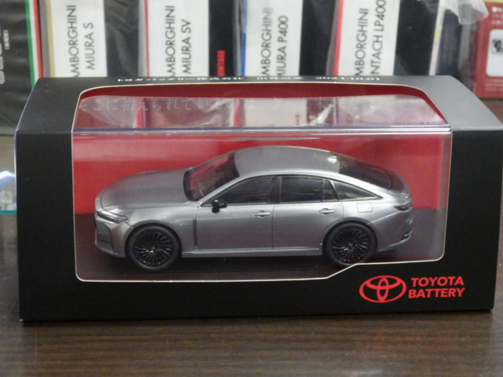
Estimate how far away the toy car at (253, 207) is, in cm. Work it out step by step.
Opposite edges: (94, 213), (412, 205)
Actual span ~ 11.7 cm
Span in pixels = sqrt((412 - 94)**2 + (213 - 205)**2) = 318 px
Focal length ~ 1030 px
Distance from the camera = focal length * actual span / span in pixels = 1030 * 11.7 / 318 = 37.9 cm
